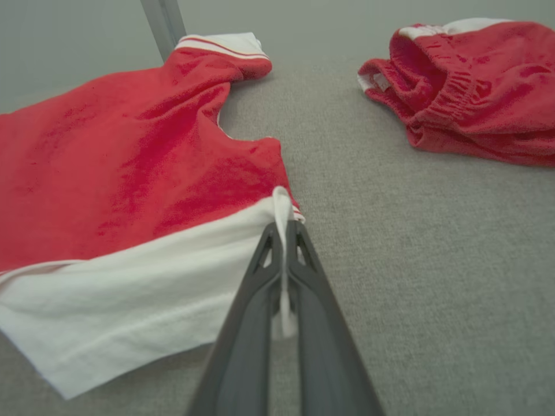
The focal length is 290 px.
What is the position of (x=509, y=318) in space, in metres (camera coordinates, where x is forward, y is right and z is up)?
(0.130, 0.107, -0.051)

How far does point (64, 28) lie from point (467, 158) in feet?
2.70

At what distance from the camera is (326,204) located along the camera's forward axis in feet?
0.58

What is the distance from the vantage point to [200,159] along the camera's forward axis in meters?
0.19

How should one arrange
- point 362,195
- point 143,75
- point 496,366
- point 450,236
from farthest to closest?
point 143,75 → point 362,195 → point 450,236 → point 496,366

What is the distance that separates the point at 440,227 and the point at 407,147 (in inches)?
2.86

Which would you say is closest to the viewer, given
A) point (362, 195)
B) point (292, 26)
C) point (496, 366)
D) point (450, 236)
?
point (496, 366)

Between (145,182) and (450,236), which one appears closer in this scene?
(450,236)

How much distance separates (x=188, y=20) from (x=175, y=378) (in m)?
0.73

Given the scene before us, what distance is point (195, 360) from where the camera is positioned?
0.425 ft

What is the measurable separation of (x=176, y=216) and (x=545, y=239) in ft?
0.68

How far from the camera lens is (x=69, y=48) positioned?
63.8 centimetres

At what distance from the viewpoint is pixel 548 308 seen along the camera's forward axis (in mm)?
130

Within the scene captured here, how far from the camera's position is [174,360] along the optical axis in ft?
0.43

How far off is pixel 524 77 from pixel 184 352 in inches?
10.28

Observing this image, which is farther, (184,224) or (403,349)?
(184,224)

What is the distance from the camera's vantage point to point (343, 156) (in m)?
0.21

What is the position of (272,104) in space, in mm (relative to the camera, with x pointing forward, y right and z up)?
(266, -4, 96)

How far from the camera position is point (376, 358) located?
124mm

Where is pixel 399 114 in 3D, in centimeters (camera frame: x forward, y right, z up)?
(22.0, 9.4, 7.2)

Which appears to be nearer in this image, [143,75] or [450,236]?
[450,236]

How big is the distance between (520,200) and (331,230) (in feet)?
0.38

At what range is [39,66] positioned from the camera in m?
0.66
